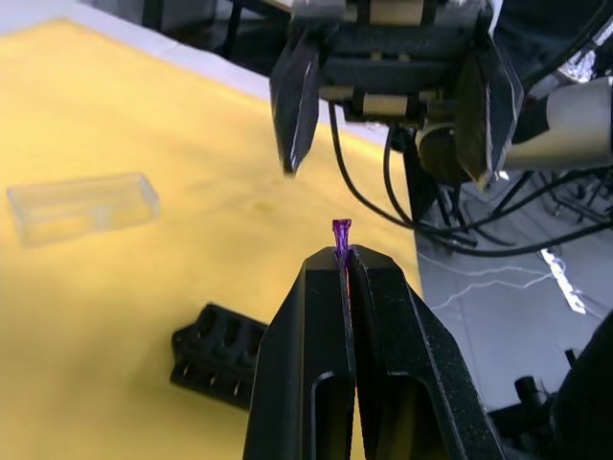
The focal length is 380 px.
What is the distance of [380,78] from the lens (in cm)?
15.9

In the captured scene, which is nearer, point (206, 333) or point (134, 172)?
point (206, 333)

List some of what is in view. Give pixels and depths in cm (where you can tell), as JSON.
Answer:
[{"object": "purple fuse", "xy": [341, 231], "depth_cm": 9.5}, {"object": "clear cover", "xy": [81, 205]}]

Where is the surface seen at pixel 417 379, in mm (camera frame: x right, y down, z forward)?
(17, 23, 57)

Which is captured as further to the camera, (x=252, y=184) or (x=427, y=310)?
(x=252, y=184)

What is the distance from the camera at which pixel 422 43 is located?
0.148 metres

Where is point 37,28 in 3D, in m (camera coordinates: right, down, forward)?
(-0.352, -0.257, 0.487)

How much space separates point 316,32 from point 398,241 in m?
0.260

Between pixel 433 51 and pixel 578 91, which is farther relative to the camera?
pixel 578 91

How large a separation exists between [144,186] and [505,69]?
0.931 feet

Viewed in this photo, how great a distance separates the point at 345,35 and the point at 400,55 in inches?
0.94

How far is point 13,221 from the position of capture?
253 millimetres

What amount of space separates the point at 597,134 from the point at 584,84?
43 mm

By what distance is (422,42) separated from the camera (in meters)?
0.148

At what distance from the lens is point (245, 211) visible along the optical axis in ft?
1.124

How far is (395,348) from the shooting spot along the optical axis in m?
0.061

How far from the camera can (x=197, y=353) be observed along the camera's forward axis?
0.193 metres

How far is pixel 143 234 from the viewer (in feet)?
0.922
